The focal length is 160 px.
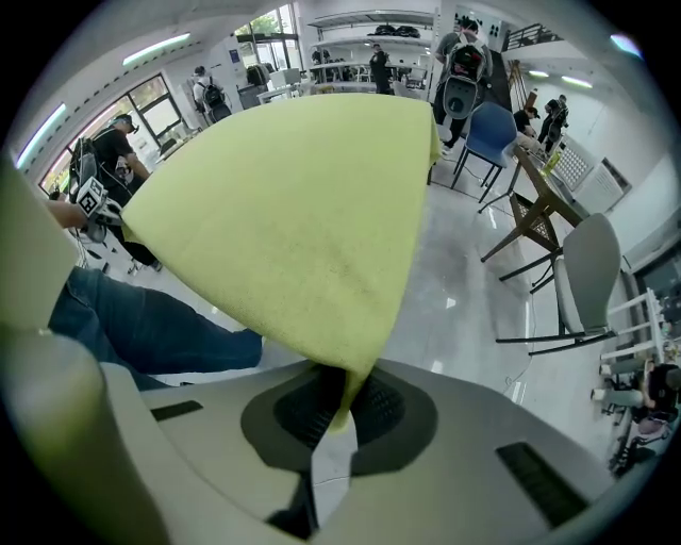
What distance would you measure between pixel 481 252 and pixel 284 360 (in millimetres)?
1712

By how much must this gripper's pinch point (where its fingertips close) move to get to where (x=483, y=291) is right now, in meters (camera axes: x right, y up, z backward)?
(1.065, -0.064, -0.893)

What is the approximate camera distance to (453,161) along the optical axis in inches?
68.26

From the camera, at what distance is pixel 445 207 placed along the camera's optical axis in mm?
1350

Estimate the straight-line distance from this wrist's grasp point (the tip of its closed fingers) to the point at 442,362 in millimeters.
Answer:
1077

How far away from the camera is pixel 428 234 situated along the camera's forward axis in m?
1.224

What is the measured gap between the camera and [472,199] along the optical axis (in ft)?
4.569

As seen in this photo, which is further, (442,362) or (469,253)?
(469,253)

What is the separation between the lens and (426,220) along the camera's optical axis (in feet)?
4.219

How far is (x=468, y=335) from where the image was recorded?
34.94 inches

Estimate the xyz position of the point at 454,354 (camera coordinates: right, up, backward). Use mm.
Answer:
(707, -504, -851)

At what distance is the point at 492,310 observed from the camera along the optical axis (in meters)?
0.934

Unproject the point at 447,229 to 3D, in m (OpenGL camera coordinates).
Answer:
(0.902, 0.402, -1.241)

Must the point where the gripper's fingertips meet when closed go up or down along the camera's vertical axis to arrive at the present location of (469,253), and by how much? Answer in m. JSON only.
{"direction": "up", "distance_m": 0.232}

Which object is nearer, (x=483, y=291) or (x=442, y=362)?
(x=442, y=362)

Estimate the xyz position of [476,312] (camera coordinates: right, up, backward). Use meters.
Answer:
(0.937, -0.260, -0.944)

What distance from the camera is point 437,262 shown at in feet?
3.668

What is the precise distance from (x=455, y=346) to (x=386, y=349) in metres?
0.464

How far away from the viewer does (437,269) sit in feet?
3.594

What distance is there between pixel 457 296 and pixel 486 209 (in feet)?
3.888

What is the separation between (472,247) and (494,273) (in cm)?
27.9

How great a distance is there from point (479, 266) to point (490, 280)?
0.141 metres

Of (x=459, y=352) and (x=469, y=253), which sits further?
(x=469, y=253)

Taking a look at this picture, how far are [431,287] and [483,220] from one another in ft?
3.370
